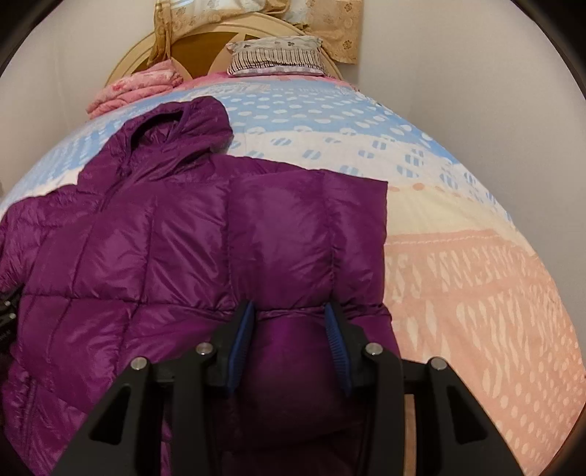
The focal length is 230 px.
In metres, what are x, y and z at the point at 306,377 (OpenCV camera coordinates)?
(0.008, 0.052, 0.082)

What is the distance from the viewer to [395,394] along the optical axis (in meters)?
0.049

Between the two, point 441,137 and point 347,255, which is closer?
point 347,255

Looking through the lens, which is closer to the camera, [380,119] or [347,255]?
[347,255]

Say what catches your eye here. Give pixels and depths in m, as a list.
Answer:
- folded pink blanket (139, 87): 0.774 m
- jacket (128, 249): 0.120 m
- striped pillow (275, 59): 0.928 m
- bed (476, 275): 0.139 m

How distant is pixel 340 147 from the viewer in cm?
27.5

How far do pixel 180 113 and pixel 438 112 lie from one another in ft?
5.127

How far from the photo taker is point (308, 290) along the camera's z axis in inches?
4.32

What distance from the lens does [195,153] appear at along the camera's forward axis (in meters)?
0.211

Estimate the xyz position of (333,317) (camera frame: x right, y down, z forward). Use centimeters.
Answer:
(2.0, 2.9, 9.4)

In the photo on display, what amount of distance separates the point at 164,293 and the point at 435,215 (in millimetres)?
234

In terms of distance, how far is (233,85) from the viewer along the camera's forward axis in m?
0.700

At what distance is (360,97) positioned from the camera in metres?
0.591

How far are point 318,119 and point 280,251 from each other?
0.348 m

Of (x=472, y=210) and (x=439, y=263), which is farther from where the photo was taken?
(x=472, y=210)

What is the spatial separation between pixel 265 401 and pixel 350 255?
0.083 meters

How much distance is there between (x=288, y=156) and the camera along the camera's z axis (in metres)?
0.254

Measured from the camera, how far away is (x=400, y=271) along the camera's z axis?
0.476 feet
